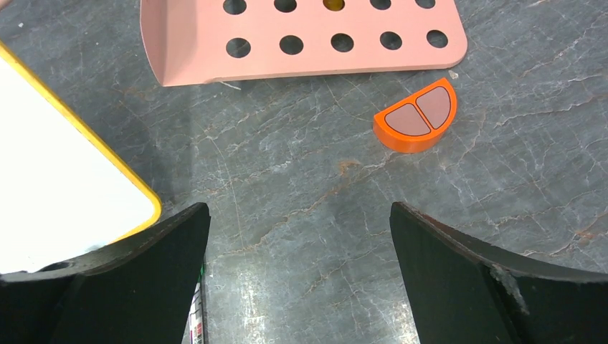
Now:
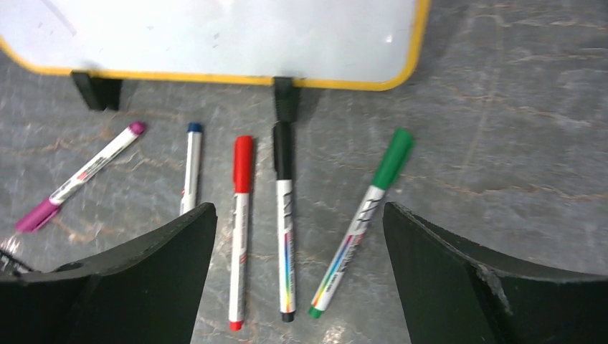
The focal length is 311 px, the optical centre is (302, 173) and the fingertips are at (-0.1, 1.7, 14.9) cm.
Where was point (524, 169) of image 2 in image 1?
[274, 209]
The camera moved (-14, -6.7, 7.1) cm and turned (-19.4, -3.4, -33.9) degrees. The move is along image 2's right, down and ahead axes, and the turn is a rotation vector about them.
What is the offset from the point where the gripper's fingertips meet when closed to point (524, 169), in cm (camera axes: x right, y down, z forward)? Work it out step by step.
In image 1: (274, 209)
Lens distortion: small
With the camera's turn undone = (274, 209) rotated by (19.4, 3.4, 33.9) degrees = (307, 92)
Disparity in x = 307 - 524 = -217 px
Pixels from centre = 307 - 302 = 5 px
Depth = (focal length · move right - pixels from centre · move ahead) / disparity = (311 · (-14) - 5 · 7.1) / (-217) = (-4354 - 35.5) / (-217) = -4389.5 / (-217) = 20.2 cm
Right of the camera ≈ 14.6 cm
Down from the camera ≈ -0.3 cm
Offset = (right, down, depth) - fingertips = (14.6, -0.3, 20.2) - (-0.1, 1.7, 14.9) = (14.7, -2.0, 5.3) cm
Between the fingers? no
